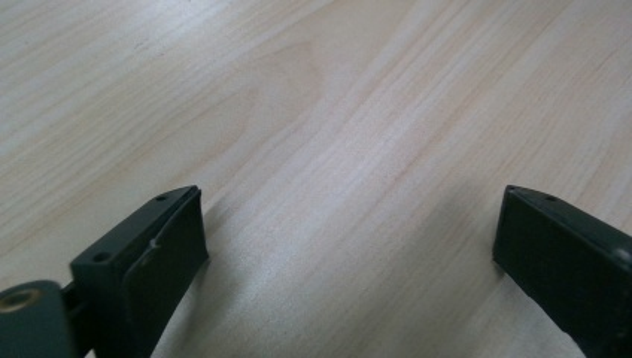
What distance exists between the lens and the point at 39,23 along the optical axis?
0.131m

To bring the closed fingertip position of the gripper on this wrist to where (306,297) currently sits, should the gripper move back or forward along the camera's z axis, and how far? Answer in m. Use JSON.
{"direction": "back", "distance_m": 0.017}

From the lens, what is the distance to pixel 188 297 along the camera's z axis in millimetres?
96

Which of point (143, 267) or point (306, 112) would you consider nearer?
point (143, 267)

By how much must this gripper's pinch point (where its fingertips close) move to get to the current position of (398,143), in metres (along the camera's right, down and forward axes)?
(0.019, -0.020, 0.000)

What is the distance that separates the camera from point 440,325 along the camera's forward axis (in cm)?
9.4

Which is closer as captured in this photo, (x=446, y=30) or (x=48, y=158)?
(x=48, y=158)

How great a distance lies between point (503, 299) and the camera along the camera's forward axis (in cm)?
9.6

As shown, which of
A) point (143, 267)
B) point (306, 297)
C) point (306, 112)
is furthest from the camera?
point (306, 112)

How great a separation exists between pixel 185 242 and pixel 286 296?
0.036 m

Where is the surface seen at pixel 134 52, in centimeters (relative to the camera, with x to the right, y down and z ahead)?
(-7.1, -5.0, 12.7)

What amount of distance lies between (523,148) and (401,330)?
0.076 metres

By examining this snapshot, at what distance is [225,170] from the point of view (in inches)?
4.33

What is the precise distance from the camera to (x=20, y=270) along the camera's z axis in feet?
0.322

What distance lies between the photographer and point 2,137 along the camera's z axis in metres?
0.113

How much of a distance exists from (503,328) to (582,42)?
11.8 centimetres

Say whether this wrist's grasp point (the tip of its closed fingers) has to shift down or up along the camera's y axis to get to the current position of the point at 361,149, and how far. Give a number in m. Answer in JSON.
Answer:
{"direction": "up", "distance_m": 0.018}

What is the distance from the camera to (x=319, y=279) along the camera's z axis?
0.322ft

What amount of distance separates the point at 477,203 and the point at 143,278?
0.098 metres

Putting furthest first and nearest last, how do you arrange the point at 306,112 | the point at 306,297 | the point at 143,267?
the point at 306,112 → the point at 306,297 → the point at 143,267

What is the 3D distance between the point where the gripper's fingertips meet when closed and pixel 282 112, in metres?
0.039

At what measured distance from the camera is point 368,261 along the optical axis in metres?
0.100

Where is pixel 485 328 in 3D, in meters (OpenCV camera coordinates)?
(0.049, 0.044, 0.094)

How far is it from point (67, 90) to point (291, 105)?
84 mm

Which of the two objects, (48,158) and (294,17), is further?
(294,17)

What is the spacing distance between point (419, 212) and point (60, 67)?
0.473ft

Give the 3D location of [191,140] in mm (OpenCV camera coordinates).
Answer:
(-44, -13, 114)
